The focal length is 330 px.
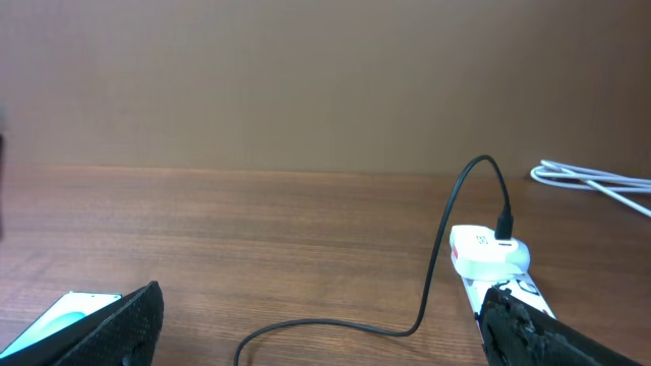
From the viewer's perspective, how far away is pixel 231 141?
0.64 metres

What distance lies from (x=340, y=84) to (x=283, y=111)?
0.374 feet

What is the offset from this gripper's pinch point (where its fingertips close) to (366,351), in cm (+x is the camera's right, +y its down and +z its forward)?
(3.9, 11.4, 19.4)

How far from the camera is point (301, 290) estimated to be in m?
0.36

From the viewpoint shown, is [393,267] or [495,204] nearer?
[393,267]

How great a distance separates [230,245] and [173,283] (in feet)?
0.28

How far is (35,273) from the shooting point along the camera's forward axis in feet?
1.27

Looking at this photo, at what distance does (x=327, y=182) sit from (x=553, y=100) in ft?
1.34

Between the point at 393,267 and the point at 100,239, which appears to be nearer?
the point at 393,267

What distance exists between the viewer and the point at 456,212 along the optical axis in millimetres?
500

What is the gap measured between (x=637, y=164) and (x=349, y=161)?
0.51 metres

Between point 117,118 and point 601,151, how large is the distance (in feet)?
2.96

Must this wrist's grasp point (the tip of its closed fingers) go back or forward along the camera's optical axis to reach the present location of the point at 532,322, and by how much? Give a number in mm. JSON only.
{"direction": "back", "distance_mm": 22}

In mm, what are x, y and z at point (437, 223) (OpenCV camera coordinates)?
(167, 59, 477)

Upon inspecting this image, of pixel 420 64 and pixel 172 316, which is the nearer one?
pixel 172 316

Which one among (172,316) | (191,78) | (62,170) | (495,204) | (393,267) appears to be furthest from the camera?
(62,170)

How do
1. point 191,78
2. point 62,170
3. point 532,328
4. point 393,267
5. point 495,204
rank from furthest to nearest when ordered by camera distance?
point 62,170, point 191,78, point 495,204, point 393,267, point 532,328

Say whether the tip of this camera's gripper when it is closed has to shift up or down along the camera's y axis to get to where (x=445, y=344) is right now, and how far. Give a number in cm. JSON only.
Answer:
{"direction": "down", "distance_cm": 11.1}

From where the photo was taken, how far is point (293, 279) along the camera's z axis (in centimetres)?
37.3

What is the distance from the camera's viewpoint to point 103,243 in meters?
0.44

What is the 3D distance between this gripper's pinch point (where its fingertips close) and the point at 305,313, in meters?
0.25

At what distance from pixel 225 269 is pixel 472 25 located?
509 millimetres

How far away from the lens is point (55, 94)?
63.4 cm

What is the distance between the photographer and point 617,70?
52.0 centimetres

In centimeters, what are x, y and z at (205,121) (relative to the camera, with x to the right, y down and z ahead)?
(-22.1, -11.5, 62.7)

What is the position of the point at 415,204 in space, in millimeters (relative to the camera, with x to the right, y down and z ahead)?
(148, 36, 524)

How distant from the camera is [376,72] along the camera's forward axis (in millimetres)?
558
